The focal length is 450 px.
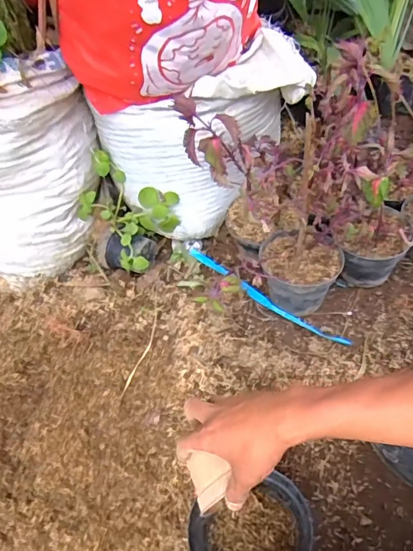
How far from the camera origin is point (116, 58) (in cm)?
67.2

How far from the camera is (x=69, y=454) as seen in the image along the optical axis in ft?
2.104

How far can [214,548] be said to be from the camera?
0.541 metres

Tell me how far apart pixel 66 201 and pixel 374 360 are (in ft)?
2.026

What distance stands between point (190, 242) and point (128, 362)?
0.999ft

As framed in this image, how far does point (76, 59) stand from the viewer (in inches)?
28.38

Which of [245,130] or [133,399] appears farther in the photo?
[245,130]

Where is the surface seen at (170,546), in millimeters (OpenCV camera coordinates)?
(-48, 365, 586)

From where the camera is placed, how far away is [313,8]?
1.235 metres

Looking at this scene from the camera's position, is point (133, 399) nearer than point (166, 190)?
Yes

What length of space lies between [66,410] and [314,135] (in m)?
0.576

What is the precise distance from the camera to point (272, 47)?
2.576 ft

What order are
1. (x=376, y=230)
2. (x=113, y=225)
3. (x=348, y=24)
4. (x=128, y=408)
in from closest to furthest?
(x=128, y=408) < (x=376, y=230) < (x=113, y=225) < (x=348, y=24)

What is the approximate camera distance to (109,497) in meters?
0.637

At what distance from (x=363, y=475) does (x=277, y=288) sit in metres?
0.327

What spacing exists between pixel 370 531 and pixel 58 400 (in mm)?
486

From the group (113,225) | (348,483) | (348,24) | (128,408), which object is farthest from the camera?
(348,24)

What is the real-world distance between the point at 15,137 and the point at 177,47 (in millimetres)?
282

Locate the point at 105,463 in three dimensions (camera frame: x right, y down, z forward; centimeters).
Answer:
(-14.6, 27.7, 65.1)

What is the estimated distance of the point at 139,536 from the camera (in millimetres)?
588

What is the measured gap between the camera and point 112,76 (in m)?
0.708

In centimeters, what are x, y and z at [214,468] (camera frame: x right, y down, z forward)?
(0.9, 20.7, 46.8)

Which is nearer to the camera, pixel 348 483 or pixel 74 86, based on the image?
pixel 348 483
